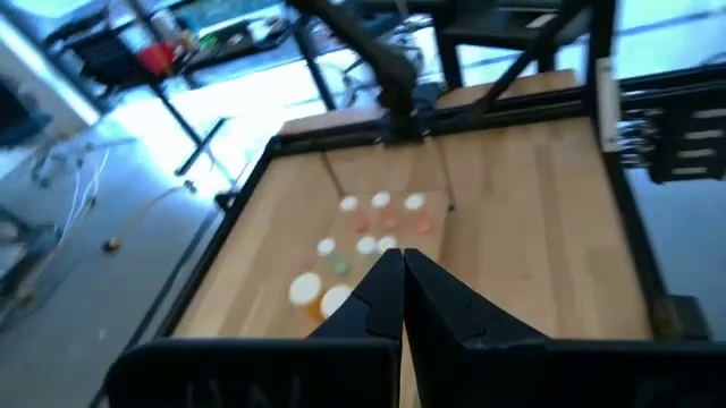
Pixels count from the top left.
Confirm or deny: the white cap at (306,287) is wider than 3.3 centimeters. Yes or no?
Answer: Yes
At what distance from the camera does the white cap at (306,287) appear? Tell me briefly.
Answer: About 48 centimeters.
